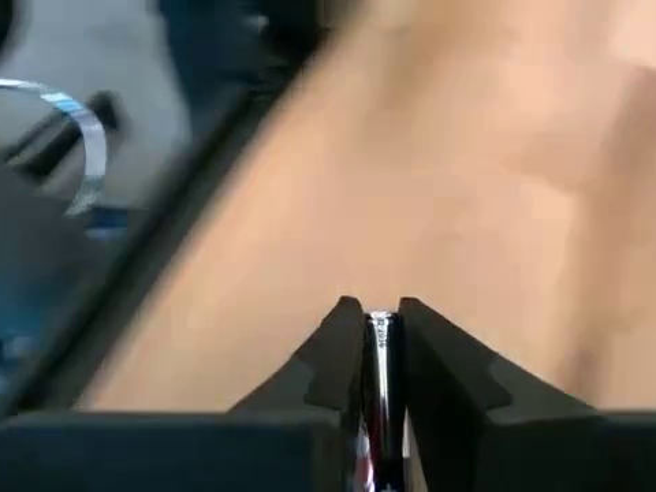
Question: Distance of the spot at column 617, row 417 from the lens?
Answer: 3.6 centimeters.

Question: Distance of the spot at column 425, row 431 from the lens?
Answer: 8.5 centimeters.

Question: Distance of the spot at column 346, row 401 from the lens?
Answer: 6.3 centimeters.

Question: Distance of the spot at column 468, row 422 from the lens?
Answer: 6.4 centimeters.

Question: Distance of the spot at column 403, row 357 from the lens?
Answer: 9.5 centimeters.

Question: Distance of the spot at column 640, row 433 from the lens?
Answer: 3.4 centimeters.

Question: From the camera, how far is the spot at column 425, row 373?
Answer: 8.1 centimeters.

